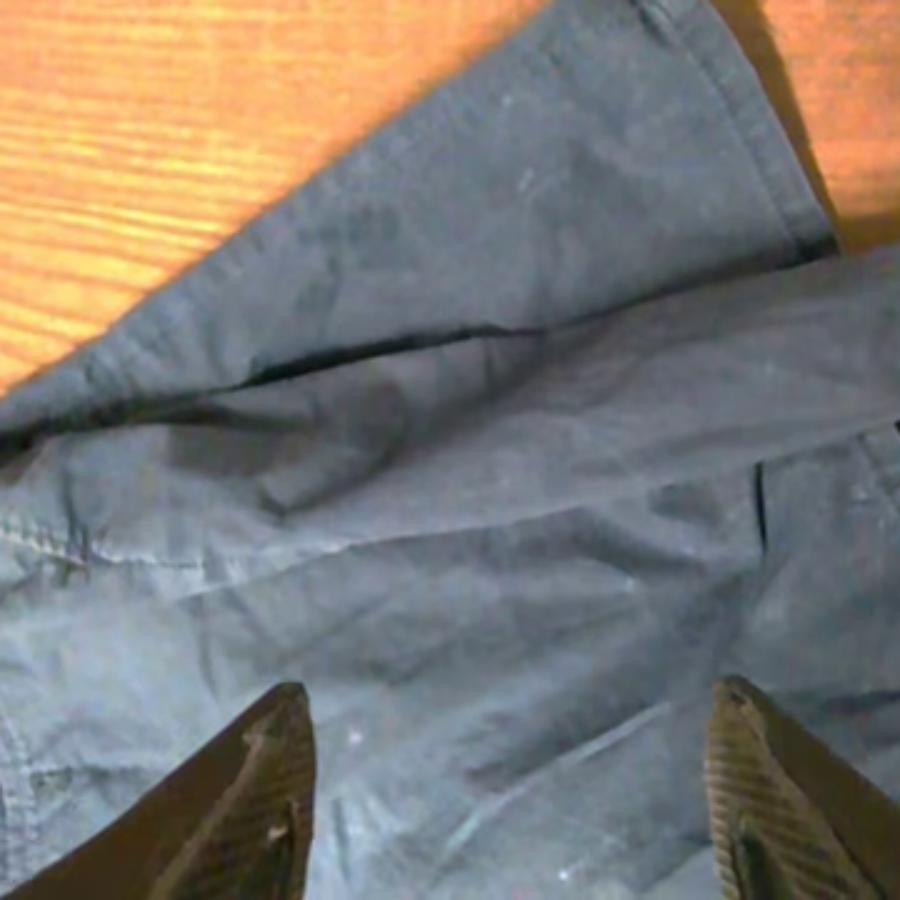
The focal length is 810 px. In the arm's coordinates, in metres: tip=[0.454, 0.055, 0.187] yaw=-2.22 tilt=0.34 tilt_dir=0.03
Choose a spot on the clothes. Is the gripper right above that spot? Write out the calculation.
Clothes: pixel (466, 451)
Where the gripper would land: (615, 482)
Offset right in the picture ≈ -0.047 m
Offset up in the picture ≈ 0.007 m
Picture right, in the arm's axes = (cos(yaw), sin(yaw)) = (cos(-2.22), sin(-2.22)) = (-0.605, -0.797)
Picture up, in the arm's axes = (-sin(yaw), cos(yaw)) = (0.797, -0.605)
Move = offset right * picture right + offset up * picture up = -0.047 * (-0.605, -0.797) + 0.007 * (0.797, -0.605) = (0.034, 0.033) m
Target = tip + move = (0.454, 0.055) + (0.034, 0.033) = (0.488, 0.088) m
Distance to move = sqrt(0.034^2 + 0.033^2) = 0.047 m
Lined up (within 0.02 m)? 0.047 >= 0.02, so no
